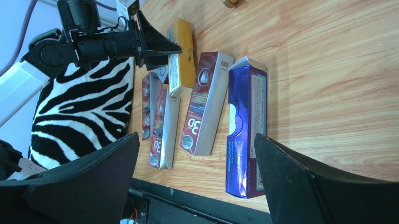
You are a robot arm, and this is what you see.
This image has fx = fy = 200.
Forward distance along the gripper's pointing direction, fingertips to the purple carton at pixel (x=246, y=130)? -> 7.4 cm.
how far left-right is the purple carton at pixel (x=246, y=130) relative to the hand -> Right 6.8 cm.
